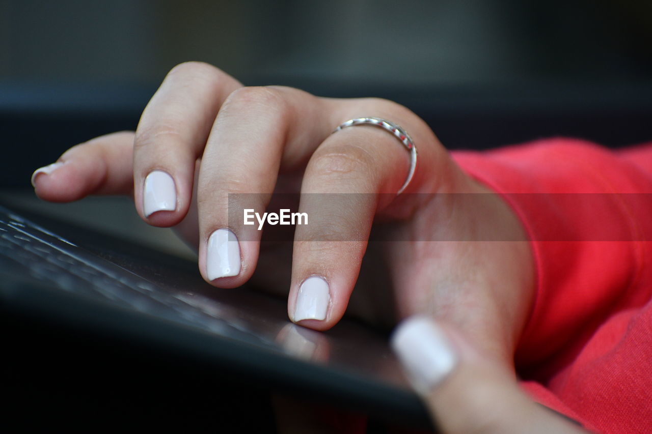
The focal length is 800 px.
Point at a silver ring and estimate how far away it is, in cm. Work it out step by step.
Pixel: (396, 134)
Opposite edges: (356, 117), (416, 164)
Size in pixels = √((416 − 356)² + (164 − 117)²) = 76 px
True size ≈ 1.6 cm
Depth = focal length × true size / size in pixels = 800 × 1.6 / 76 = 16.8 cm
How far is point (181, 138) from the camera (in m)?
0.161
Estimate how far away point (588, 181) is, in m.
0.206
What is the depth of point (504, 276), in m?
0.172
